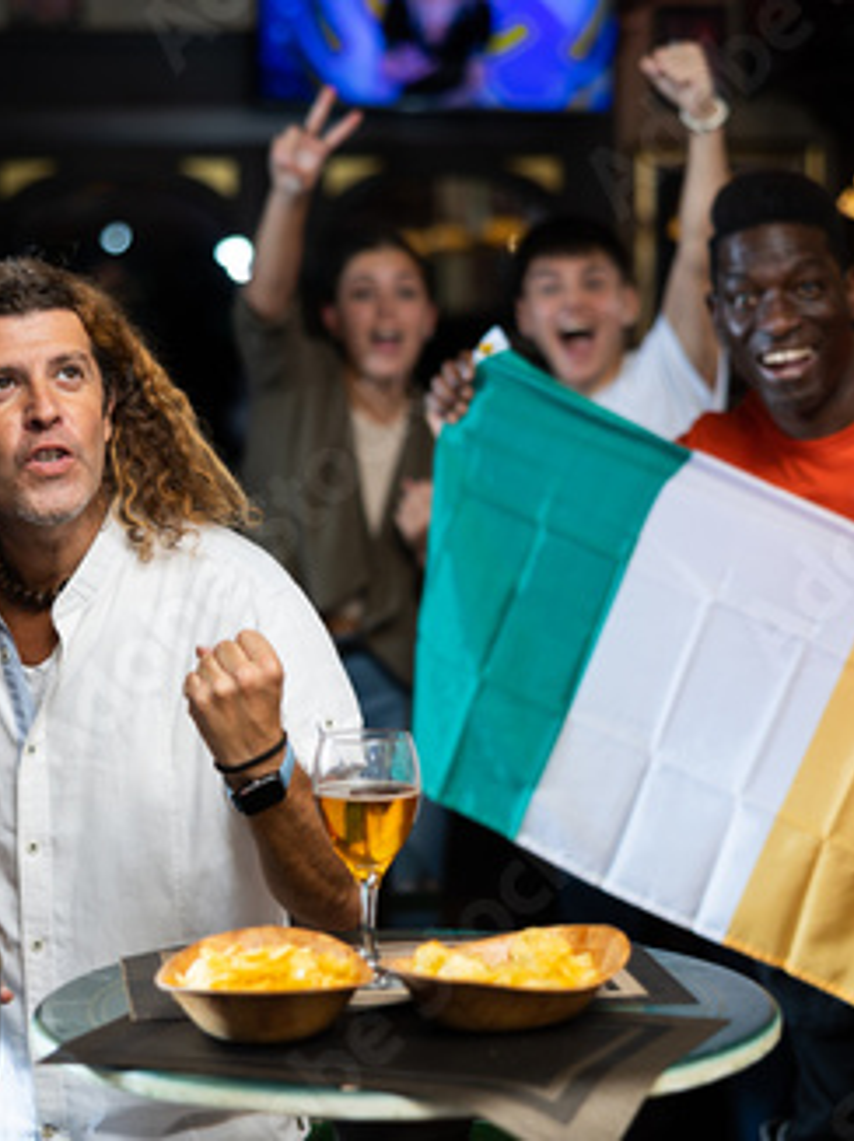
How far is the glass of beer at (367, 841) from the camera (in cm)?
186.2
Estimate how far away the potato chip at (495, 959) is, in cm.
176.9
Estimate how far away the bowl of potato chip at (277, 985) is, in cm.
172.8
